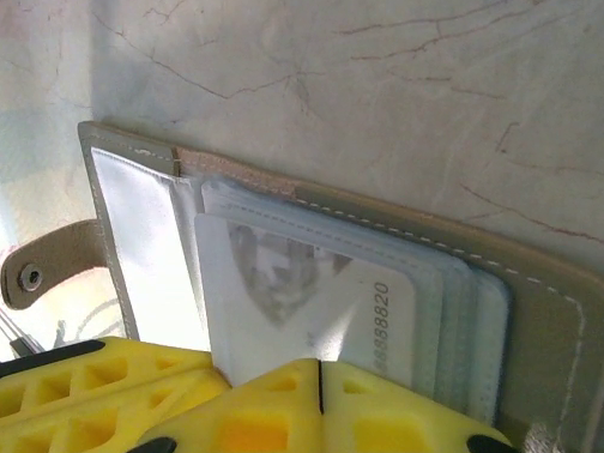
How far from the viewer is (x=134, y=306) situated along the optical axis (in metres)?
0.177

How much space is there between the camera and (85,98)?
157 mm

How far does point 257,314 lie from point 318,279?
2.2cm

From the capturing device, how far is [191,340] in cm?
15.4

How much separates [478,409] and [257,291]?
4.8cm

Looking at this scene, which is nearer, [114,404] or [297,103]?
[297,103]

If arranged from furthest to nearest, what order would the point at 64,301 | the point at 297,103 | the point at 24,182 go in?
the point at 64,301, the point at 24,182, the point at 297,103

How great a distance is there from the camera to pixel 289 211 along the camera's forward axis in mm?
94

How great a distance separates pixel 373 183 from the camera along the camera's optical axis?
0.083 meters

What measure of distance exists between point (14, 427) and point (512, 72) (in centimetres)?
12.2

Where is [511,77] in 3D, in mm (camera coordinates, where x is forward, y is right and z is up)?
(60, 27, 20)

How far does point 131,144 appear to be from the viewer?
137 millimetres

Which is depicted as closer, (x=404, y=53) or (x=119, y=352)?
(x=404, y=53)

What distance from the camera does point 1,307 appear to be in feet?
1.606

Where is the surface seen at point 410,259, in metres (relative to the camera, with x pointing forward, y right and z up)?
(0.076, 0.018, -0.005)

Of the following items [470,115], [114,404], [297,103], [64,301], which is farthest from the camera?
[64,301]

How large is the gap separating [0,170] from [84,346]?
0.661 ft

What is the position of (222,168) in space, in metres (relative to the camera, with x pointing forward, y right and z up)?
(0.113, -0.019, 0.014)

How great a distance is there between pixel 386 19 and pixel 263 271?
54 millimetres

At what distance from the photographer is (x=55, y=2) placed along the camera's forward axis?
5.81 inches

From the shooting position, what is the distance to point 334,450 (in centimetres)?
6.2

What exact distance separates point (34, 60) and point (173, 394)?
0.466 feet

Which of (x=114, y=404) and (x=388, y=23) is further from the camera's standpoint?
(x=114, y=404)
